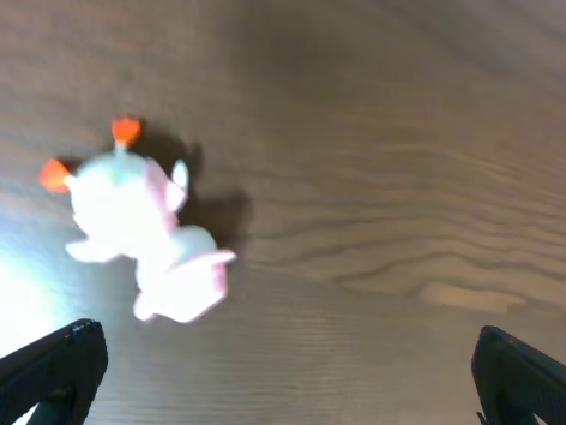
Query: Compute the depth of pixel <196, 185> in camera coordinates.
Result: ~10.0 inches.
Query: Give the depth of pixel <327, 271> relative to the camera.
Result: ~11.5 inches.
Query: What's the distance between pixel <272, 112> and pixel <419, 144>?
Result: ~4.6 inches.
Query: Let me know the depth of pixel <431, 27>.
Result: ~11.2 inches.
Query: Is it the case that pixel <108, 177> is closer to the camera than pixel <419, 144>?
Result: Yes.
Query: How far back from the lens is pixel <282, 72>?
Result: ~10.2 inches.
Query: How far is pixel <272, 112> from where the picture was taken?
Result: ~10.3 inches.
